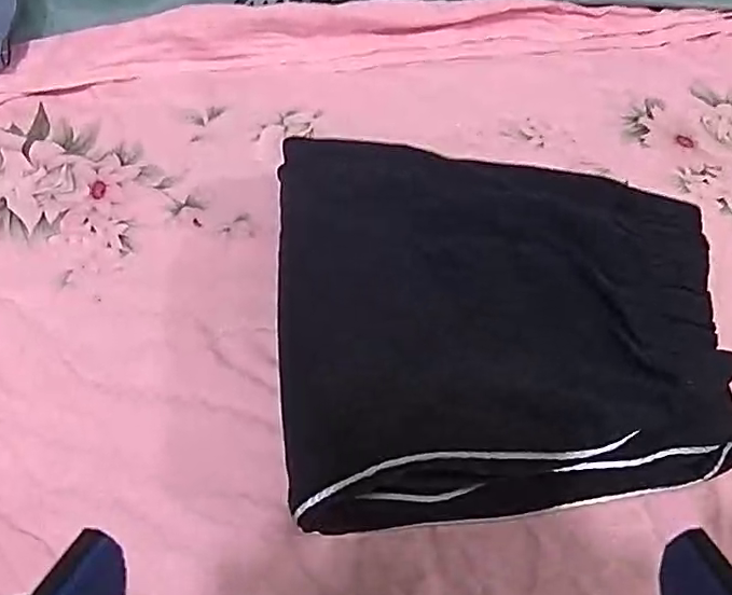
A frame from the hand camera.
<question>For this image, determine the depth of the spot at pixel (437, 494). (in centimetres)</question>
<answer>Looks like 28.7 cm.</answer>
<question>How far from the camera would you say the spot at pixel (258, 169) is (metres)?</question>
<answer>Maybe 0.466 m.</answer>
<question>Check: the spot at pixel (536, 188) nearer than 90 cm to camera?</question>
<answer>yes</answer>
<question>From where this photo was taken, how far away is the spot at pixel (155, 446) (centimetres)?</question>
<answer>I'd say 33.1 cm.</answer>
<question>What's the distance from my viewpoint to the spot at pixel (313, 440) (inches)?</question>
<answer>Roughly 11.3 in from the viewpoint.</answer>
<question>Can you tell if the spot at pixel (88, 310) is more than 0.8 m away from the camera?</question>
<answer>no</answer>
